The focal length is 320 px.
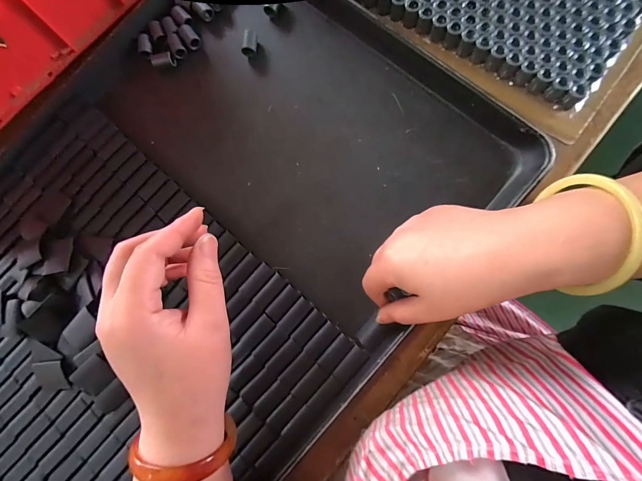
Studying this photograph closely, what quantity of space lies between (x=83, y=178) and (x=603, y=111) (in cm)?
49.3

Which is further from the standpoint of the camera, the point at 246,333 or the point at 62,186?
the point at 62,186

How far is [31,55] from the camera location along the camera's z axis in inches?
12.38

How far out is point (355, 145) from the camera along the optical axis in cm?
30.6

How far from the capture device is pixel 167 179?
0.303 meters

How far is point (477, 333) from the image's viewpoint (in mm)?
378

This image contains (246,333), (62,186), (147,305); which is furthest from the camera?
(62,186)

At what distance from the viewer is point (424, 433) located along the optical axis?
0.603 ft

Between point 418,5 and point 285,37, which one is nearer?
point 418,5

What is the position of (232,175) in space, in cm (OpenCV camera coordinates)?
(-8.5, -6.2, 31.0)

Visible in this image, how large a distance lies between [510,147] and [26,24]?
17.73 inches

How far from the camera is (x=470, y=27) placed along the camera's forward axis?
282 millimetres

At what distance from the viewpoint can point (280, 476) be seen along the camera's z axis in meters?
0.252

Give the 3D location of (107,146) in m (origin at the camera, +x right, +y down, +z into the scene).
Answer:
(-0.205, -0.090, 0.311)

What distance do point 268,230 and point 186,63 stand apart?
19.6 centimetres

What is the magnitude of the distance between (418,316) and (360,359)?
72 millimetres

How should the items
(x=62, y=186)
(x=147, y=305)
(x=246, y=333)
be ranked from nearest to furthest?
(x=147, y=305) → (x=246, y=333) → (x=62, y=186)

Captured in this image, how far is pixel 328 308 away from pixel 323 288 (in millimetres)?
18

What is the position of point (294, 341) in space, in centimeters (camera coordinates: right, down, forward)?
(-2.2, 8.4, 27.2)

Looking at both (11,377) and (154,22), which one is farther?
(154,22)

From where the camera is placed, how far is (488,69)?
0.294 metres

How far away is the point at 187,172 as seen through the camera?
0.999ft

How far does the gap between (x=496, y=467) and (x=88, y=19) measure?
501 mm
